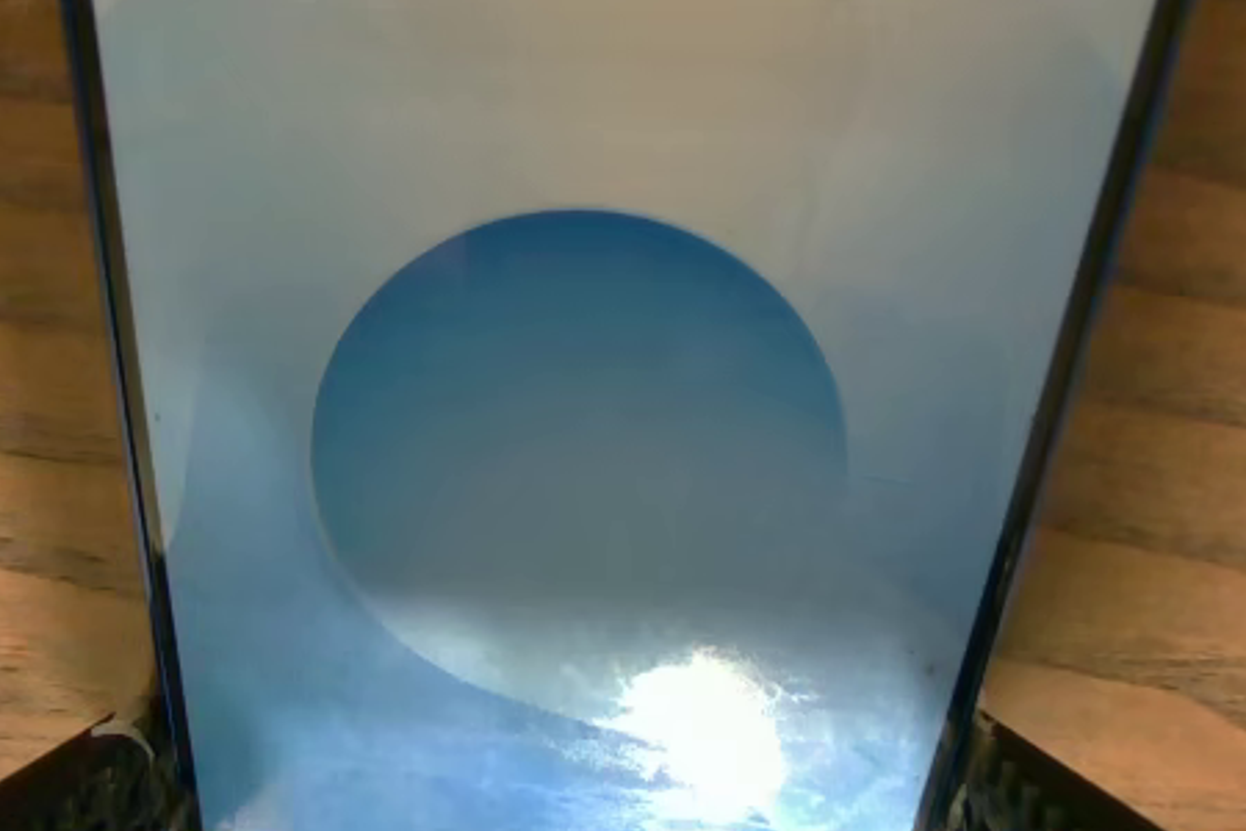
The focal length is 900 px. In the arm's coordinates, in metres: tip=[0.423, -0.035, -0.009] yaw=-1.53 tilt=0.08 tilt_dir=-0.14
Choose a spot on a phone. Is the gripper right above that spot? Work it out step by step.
Phone: pixel (605, 228)
Spot straight below the gripper: (557, 759)
Gap right in the image ≈ 0.003 m
Gap up in the image ≈ 0.056 m
Image right, in the arm's axes = (cos(yaw), sin(yaw)) = (cos(-1.53), sin(-1.53)) = (0.041, -0.999)
Image up, in the arm's axes = (-sin(yaw), cos(yaw)) = (0.999, 0.041)
Move = gap right * image right + gap up * image up = 0.003 * (0.041, -0.999) + 0.056 * (0.999, 0.041) = (0.056, -0.001) m
Goal = tip + move = (0.423, -0.035) + (0.056, -0.001) = (0.479, -0.036) m
Length of the move = sqrt(0.056^2 + (-0.001)^2) = 0.056 m
Lined up (within 0.02 m)? 0.056 >= 0.02, so no
